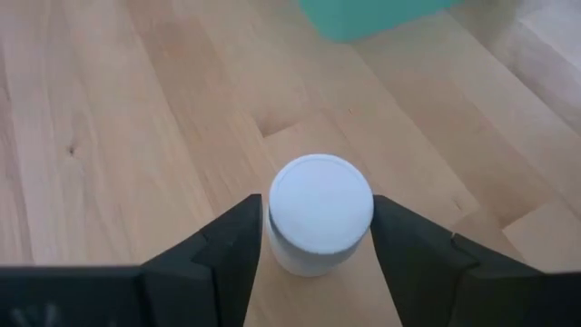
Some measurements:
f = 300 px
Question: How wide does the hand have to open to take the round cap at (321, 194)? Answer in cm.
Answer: about 3.5 cm

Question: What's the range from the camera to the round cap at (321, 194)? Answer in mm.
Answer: about 102 mm

